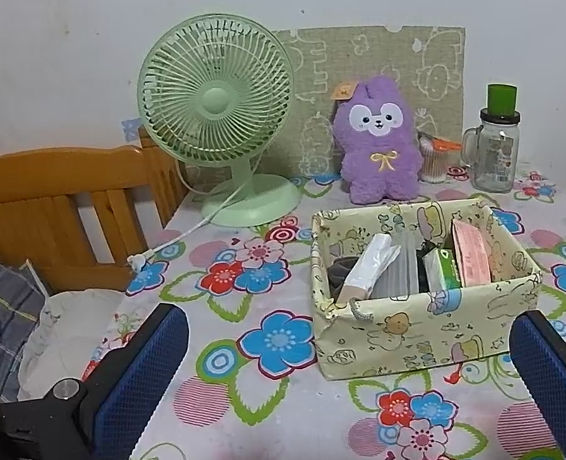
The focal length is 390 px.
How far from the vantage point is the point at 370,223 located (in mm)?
417

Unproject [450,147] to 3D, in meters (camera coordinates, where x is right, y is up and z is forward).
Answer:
(0.285, 0.140, 0.608)

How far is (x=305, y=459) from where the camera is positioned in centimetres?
27.7

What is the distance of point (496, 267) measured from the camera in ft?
1.148

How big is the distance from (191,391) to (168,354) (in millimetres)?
282

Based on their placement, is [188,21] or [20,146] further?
[20,146]

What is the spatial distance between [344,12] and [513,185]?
1.445ft

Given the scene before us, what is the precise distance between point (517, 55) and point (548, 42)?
0.272 feet

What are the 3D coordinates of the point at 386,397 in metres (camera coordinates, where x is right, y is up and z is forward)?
(0.087, -0.151, 0.315)

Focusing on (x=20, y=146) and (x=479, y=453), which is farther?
(x=20, y=146)

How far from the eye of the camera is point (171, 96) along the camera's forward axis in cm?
48.3

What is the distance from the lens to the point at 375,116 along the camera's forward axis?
616 mm

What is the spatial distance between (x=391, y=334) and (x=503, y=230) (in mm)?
164

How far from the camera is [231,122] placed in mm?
500

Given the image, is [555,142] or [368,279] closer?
[368,279]

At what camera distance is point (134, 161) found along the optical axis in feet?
2.417

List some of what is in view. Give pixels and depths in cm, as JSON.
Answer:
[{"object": "green desk fan", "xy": [223, 115], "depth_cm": 49.0}, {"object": "pale yellow fabric box", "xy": [424, 342], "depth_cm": 30.4}, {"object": "purple plush toy", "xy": [378, 141], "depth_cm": 60.6}, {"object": "green lid", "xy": [501, 99], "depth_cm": 53.7}, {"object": "wooden headboard", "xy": [46, 204], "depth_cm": 80.8}]

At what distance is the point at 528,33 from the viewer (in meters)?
0.580
